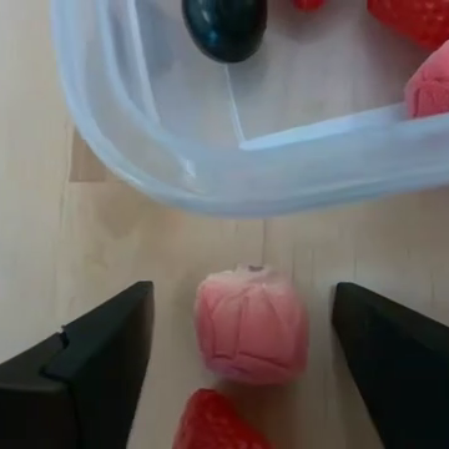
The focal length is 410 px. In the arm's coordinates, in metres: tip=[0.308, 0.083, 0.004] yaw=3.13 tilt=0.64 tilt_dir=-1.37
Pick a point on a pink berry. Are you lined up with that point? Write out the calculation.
Pink berry: pixel (252, 326)
Spot straight below the gripper: (246, 298)
Error right in the picture ~ 0.002 m
Error up in the picture ~ -0.008 m
Picture right, in the arm's axes = (cos(yaw), sin(yaw)) = (cos(3.13), sin(3.13)) = (-1.000, 0.012)
Picture up, in the arm's axes = (-sin(yaw), cos(yaw)) = (-0.012, -1.000)
Move = error right * picture right + error up * picture up = 0.002 * (-1.000, 0.012) + (-0.008) * (-0.012, -1.000) = (-0.002, 0.008) m
Goal = tip + move = (0.308, 0.083) + (-0.002, 0.008) = (0.306, 0.091) m
Length of the move = sqrt((-0.002)**2 + 0.008**2) = 0.008 m
Lined up (within 0.02 m)? 0.008 < 0.02, so yes
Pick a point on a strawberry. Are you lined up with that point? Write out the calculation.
Strawberry: pixel (212, 422)
Spot straight below the gripper: (246, 298)
Error right in the picture ~ -0.009 m
Error up in the picture ~ -0.031 m
Picture right, in the arm's axes = (cos(yaw), sin(yaw)) = (cos(3.13), sin(3.13)) = (-1.000, 0.012)
Picture up, in the arm's axes = (-sin(yaw), cos(yaw)) = (-0.012, -1.000)
Move = error right * picture right + error up * picture up = -0.009 * (-1.000, 0.012) + (-0.031) * (-0.012, -1.000) = (0.009, 0.031) m
Goal = tip + move = (0.308, 0.083) + (0.009, 0.031) = (0.317, 0.114) m
Length of the move = sqrt(0.009**2 + 0.031**2) = 0.032 m
Lined up (within 0.02 m)? 0.032 >= 0.02, so no
